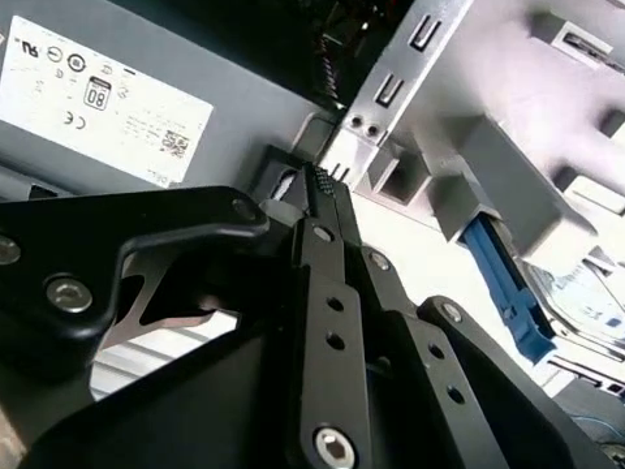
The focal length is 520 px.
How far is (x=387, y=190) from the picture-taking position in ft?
1.148

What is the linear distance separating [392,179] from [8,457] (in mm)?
319

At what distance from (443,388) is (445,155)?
311 millimetres

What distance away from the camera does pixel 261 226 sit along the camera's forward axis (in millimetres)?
110

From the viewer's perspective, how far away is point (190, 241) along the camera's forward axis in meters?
0.097

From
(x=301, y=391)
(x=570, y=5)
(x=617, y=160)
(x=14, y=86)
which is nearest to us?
(x=301, y=391)

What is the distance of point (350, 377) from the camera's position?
7.7 cm

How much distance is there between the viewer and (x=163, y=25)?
18.1 cm

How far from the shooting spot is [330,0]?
304 millimetres

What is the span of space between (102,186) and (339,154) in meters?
0.101

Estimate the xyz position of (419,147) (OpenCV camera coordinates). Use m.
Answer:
(0.076, -0.062, 0.371)

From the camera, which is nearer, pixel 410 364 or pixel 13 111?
pixel 410 364

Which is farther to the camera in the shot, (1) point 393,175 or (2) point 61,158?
(1) point 393,175

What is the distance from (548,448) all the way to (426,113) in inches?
11.69

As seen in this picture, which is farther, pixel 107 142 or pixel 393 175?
pixel 393 175

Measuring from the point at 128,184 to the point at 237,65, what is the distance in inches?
2.71

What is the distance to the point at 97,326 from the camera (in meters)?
0.069

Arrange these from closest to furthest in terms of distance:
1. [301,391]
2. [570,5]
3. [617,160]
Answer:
[301,391] → [570,5] → [617,160]

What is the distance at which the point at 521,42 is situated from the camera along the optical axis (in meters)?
0.334

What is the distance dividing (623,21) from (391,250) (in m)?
0.217

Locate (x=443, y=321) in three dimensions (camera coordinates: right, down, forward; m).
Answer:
(0.028, 0.019, 0.113)

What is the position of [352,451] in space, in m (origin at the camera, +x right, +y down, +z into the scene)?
(0.005, 0.027, 0.065)

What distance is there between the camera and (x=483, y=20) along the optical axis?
0.327 meters
